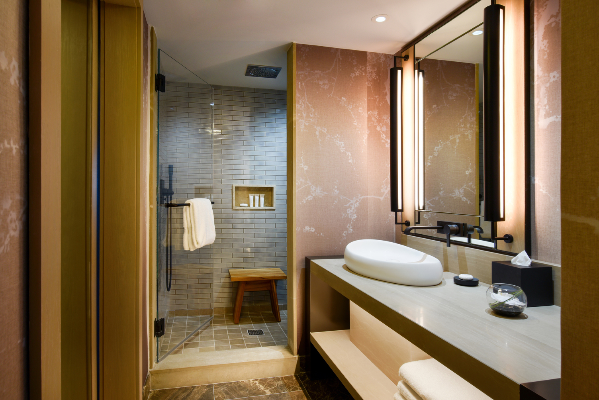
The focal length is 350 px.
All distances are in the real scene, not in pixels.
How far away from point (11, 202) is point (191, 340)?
252 centimetres

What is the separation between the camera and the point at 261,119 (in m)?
3.69

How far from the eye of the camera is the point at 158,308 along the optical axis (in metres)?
2.34

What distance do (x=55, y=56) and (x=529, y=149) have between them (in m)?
1.73

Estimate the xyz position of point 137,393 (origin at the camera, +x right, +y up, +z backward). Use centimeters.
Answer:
(-78, -94, -168)

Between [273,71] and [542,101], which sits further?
[273,71]

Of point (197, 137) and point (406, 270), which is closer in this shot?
point (406, 270)

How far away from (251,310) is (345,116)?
7.32 ft

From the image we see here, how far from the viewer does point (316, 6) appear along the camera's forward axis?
6.48ft

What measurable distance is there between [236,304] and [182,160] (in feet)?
4.81

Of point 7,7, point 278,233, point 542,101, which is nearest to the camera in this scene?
point 7,7

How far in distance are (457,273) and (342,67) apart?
5.29 feet

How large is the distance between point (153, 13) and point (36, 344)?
207cm

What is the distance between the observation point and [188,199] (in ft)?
8.78

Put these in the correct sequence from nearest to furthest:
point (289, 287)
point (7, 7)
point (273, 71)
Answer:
point (7, 7)
point (289, 287)
point (273, 71)

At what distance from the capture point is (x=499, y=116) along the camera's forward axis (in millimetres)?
1615

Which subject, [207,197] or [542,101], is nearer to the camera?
[542,101]

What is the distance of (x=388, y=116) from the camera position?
104 inches

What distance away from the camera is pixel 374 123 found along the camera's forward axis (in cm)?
262

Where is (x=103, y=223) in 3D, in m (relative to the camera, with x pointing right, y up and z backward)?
(-0.89, -0.11, -1.57)

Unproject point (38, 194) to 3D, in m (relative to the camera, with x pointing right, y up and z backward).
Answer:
(-0.42, 0.01, -0.56)

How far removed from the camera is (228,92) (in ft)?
11.8

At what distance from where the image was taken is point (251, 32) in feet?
7.52
